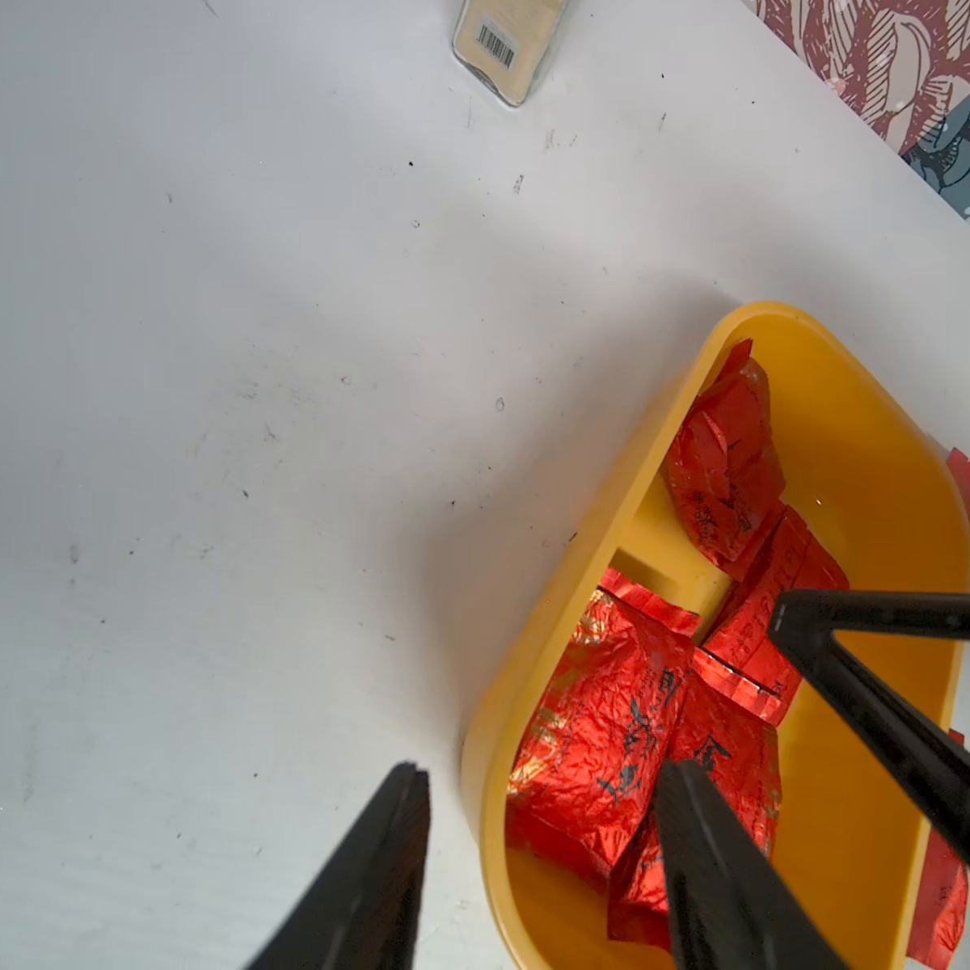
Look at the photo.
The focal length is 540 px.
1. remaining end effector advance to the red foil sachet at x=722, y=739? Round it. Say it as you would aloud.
Eight centimetres.
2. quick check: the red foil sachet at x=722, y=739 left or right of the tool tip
Right.
